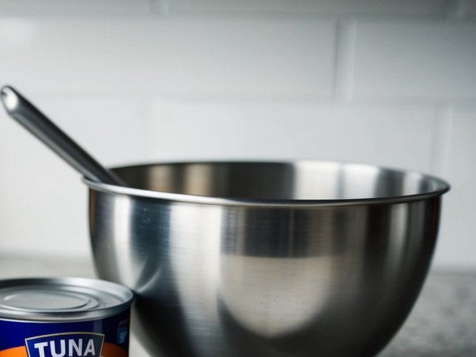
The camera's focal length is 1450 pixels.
What distance separates the surface at <148, 330> from the camera? I need it in cm. Return JSON.
Answer: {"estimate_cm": 70.5}
Say the depth of the stainless steel mixing bowl at pixel <266, 264>. I need it in cm. Return JSON.
Answer: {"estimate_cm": 65.6}
From the camera, how far is the surface at <42, 330>? I need it in cm. Return JSON.
Answer: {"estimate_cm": 65.0}
How far from the camera would you say the surface at <363, 302> is? I need it in cm. Return JSON.
Answer: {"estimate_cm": 67.1}
